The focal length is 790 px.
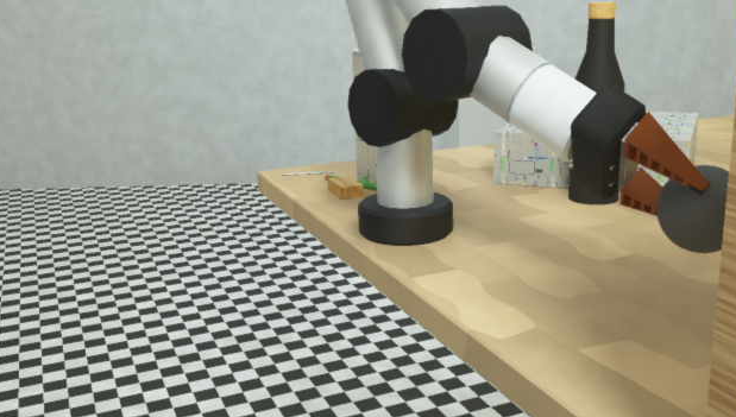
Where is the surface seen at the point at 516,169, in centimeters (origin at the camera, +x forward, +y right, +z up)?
(102.9, 19.4, 5.1)

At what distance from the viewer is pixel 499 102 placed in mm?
650

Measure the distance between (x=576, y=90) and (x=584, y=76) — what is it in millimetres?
300

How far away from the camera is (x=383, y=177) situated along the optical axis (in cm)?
82.0

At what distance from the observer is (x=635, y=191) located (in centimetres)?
64.4

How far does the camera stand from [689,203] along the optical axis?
1.854ft

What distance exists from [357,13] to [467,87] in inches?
7.60

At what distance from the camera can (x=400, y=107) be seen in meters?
0.764

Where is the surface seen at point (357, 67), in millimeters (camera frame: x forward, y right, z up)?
(1024, -13, 182)

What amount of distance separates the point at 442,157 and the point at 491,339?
653 mm

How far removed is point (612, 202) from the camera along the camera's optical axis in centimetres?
93.4

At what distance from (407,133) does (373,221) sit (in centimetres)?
9.7

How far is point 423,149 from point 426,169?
0.072ft

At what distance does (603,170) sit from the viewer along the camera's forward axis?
1.985 feet

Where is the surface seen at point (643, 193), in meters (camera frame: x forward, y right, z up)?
(0.641, 0.226, 0.013)

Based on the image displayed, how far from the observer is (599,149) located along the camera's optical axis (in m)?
0.577

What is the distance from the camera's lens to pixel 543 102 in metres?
0.625
